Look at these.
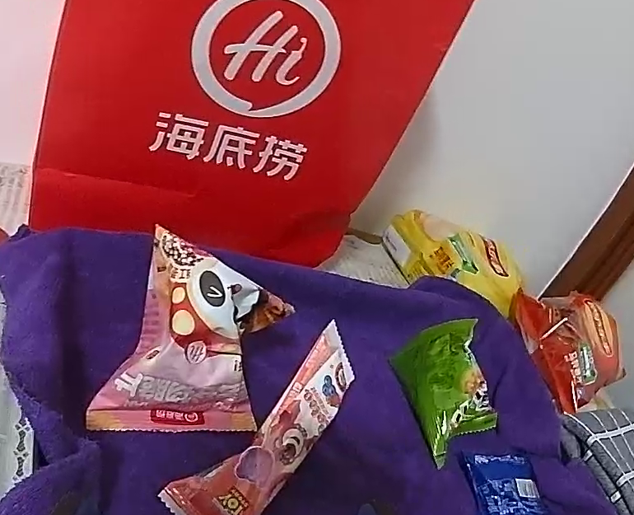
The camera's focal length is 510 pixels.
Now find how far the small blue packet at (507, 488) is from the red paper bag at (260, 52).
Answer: 28.9 cm
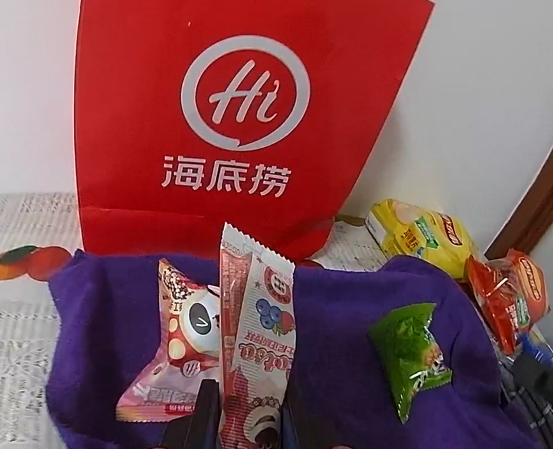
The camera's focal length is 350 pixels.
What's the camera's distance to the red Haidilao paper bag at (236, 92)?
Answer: 21.6 cm
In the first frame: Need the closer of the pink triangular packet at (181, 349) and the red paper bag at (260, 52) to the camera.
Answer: the pink triangular packet
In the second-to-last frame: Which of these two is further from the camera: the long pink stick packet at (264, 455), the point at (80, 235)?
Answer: the point at (80, 235)
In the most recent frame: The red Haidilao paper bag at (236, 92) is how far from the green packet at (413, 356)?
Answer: 22.0 cm
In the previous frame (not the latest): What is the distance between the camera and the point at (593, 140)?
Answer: 56.9 cm
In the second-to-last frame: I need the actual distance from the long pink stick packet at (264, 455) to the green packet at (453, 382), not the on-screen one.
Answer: 14.1 cm
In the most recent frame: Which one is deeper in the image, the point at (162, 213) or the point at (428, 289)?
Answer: the point at (428, 289)
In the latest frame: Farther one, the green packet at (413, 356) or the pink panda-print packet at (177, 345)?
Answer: the green packet
